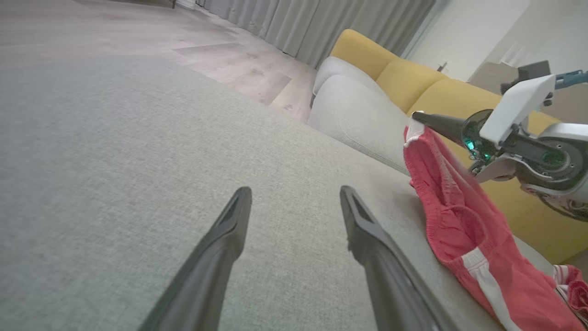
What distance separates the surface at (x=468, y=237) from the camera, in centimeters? 25.6 cm
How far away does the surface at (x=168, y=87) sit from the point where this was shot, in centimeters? 30.2 cm
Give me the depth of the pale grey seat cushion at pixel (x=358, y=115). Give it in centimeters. 75.1 cm
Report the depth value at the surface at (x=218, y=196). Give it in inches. 7.5 in
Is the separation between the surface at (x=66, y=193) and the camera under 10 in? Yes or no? Yes
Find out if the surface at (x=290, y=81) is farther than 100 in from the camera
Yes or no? No
